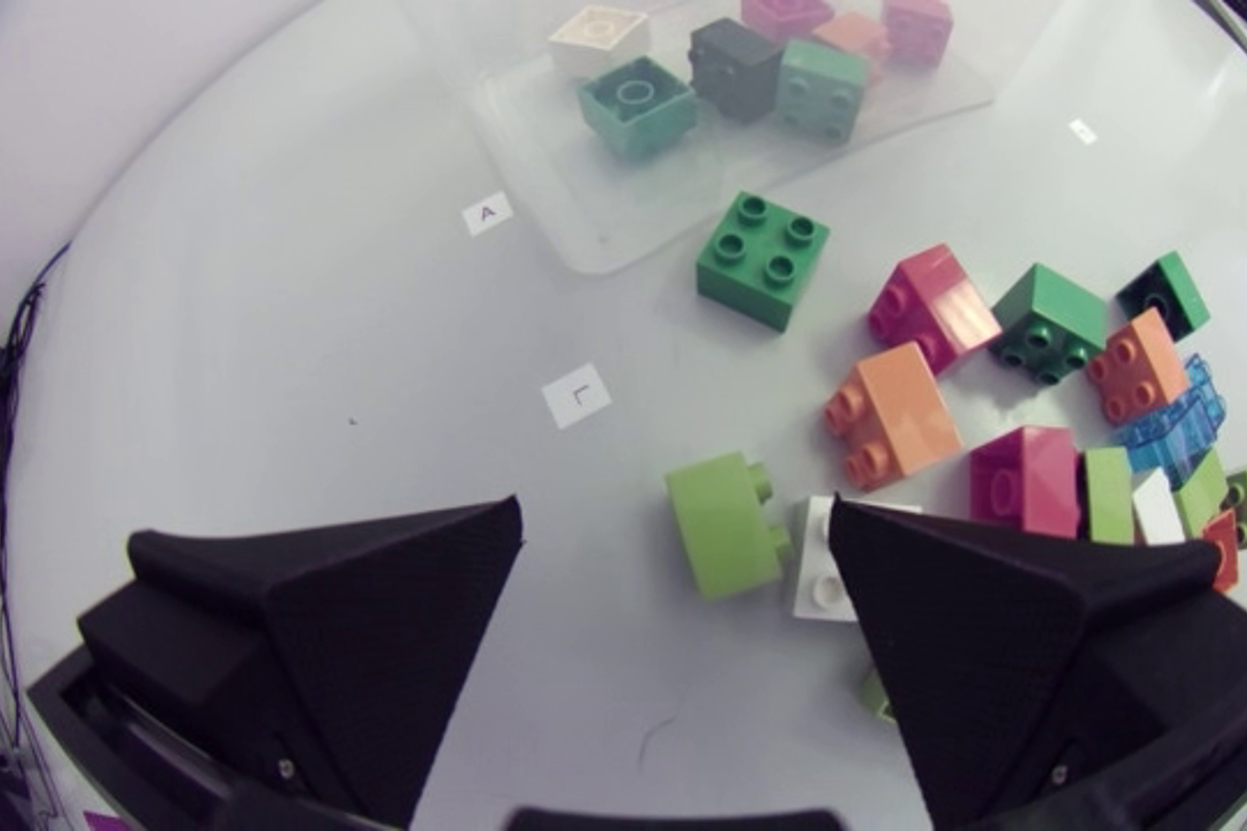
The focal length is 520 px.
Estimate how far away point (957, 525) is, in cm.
7.1
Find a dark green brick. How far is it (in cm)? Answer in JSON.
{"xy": [763, 257], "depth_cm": 15.1}
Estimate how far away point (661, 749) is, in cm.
12.3
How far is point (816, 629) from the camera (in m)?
0.132
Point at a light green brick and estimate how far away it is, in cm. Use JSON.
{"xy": [730, 520], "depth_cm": 11.4}
